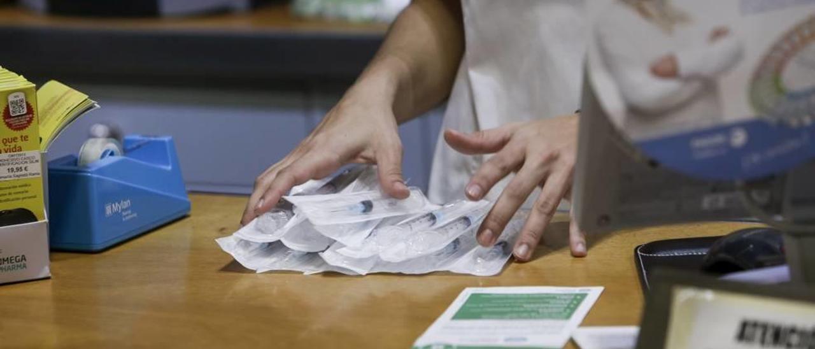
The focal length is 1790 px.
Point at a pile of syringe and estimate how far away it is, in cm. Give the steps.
Position in the image: (367, 232)
Endpoints: (218, 239), (517, 234)
Span in the image = √((517 - 218)² + (239 - 234)²) = 299 px
Real span ≈ 30.3 cm
Depth = focal length · real span / span in the image = 1790 · 30.3 / 299 = 181.4 cm
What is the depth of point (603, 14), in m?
1.434
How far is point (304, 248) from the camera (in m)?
1.814
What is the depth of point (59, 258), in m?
1.878
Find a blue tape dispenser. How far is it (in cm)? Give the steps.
Position in the image: (113, 192)
Endpoints: (49, 218), (178, 166)
Span in the image = √((178 - 49)² + (218 - 166)²) = 139 px
Real span ≈ 14.9 cm
Depth = focal length · real span / span in the image = 1790 · 14.9 / 139 = 191.9 cm
